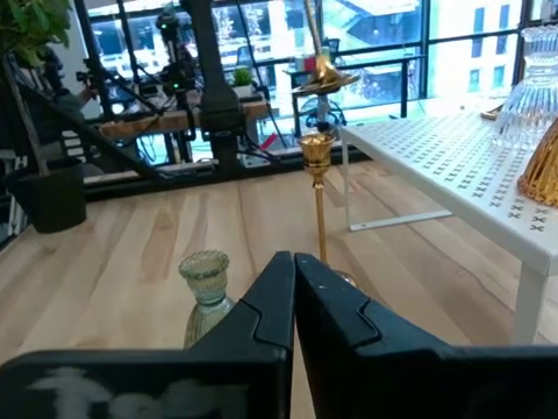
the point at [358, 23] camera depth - 344.8 centimeters
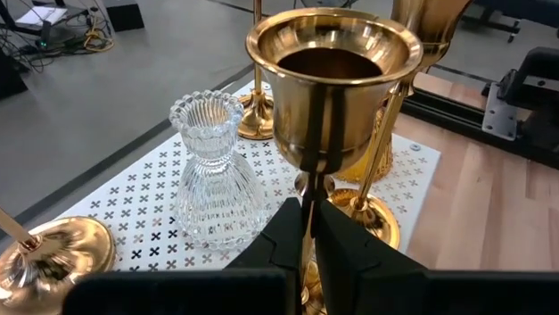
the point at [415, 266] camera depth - 6.0 centimeters
